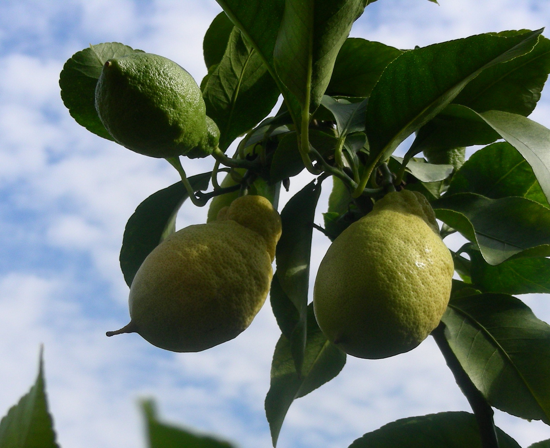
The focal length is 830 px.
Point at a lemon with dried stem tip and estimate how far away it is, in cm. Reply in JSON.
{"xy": [205, 279], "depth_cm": 38.1}
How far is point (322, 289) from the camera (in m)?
0.379
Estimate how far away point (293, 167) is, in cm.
44.4
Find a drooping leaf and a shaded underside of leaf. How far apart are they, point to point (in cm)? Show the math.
Drooping leaf: pixel (296, 262), depth ≈ 42.8 cm
Shaded underside of leaf: pixel (430, 84), depth ≈ 39.5 cm
Gap in the image plane ≈ 10.7 cm
Depth gap = 42.8 - 39.5 = 3.3 cm
Total distance = √(gap in the image plane² + depth gap²) = √(10.7² + 3.3²) = 11.2 cm
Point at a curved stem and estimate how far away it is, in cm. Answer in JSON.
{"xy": [185, 180], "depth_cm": 44.9}
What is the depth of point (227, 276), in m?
0.387
